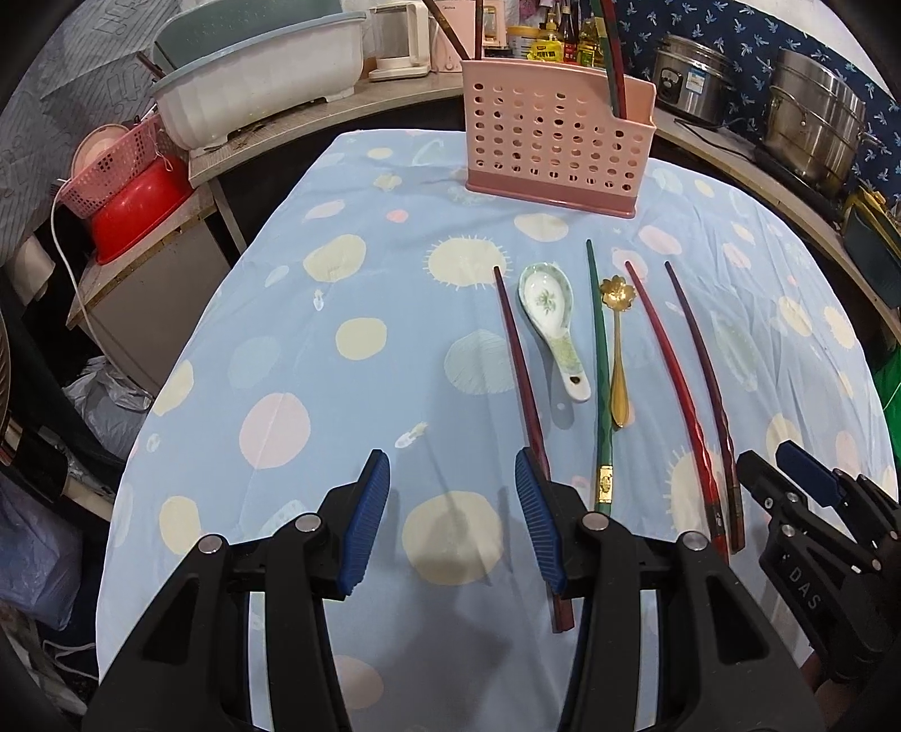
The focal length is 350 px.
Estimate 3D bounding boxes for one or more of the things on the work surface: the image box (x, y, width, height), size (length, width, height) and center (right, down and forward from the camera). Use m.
- white ceramic spoon: [519, 263, 72, 140]; [0.113, 0.037, 0.025]; [0.071, -0.025, 0.206] m

